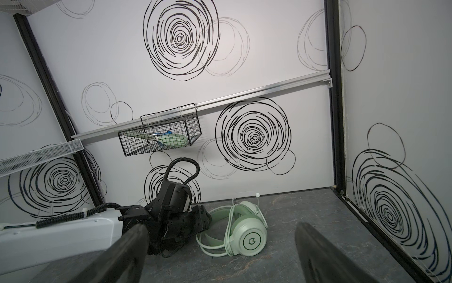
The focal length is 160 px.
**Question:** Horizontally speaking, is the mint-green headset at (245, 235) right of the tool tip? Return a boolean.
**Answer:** true

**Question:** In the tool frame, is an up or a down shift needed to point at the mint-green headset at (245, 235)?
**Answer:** down

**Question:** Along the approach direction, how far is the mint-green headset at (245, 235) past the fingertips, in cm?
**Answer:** 21.3

